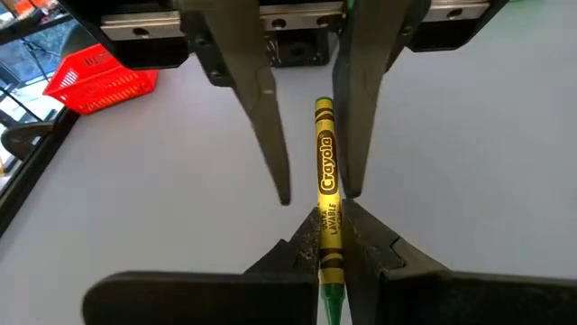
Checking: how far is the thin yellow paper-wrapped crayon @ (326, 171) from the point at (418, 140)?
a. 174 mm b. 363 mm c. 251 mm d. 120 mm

a.

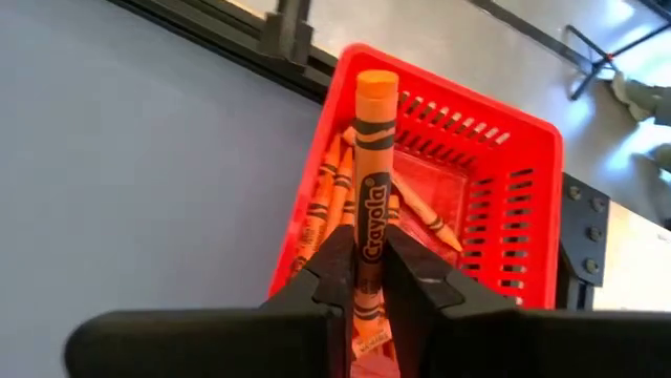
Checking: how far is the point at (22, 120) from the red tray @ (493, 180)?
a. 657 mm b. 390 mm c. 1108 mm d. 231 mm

d.

